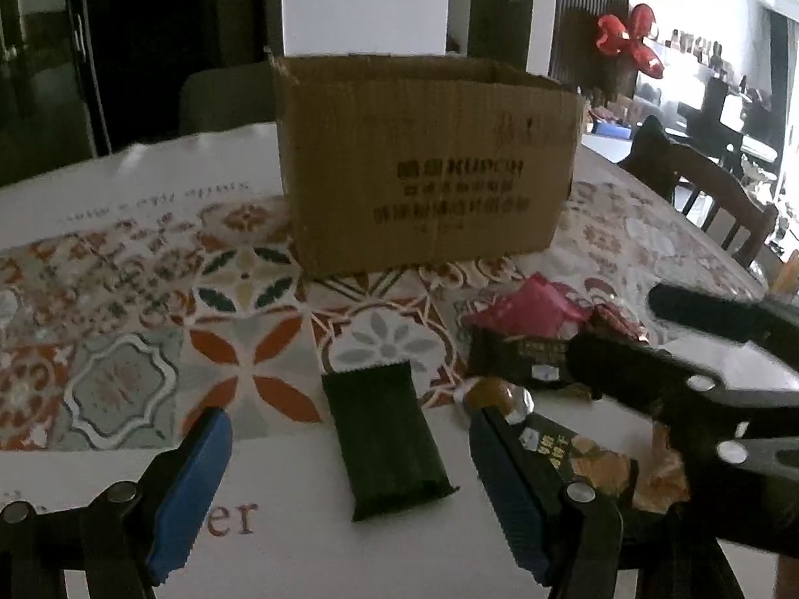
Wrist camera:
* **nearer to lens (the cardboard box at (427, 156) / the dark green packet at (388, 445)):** the dark green packet
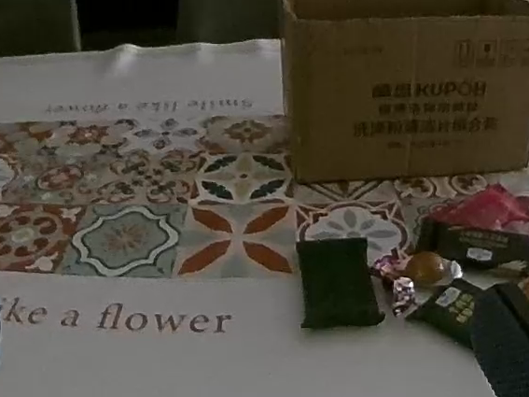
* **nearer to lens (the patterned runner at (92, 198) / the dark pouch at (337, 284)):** the dark pouch
